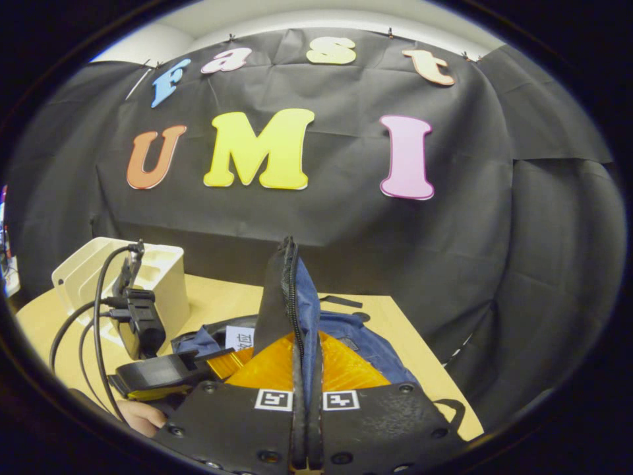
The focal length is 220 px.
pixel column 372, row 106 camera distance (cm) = 55.2
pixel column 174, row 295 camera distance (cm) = 36.3
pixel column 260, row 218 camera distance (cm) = 63.1
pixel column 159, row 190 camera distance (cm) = 63.9
